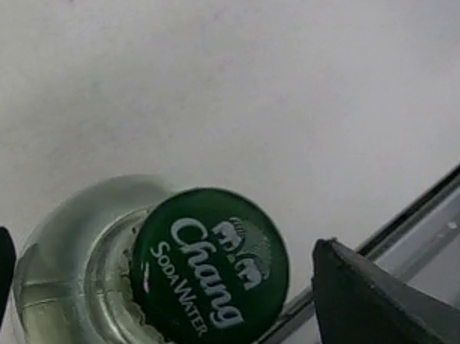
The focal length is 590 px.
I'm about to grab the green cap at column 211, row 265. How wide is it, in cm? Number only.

2.6

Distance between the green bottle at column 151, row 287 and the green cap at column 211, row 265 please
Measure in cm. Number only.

1.0

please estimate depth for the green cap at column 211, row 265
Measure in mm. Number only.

94

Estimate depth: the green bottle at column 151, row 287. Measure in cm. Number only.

9.2

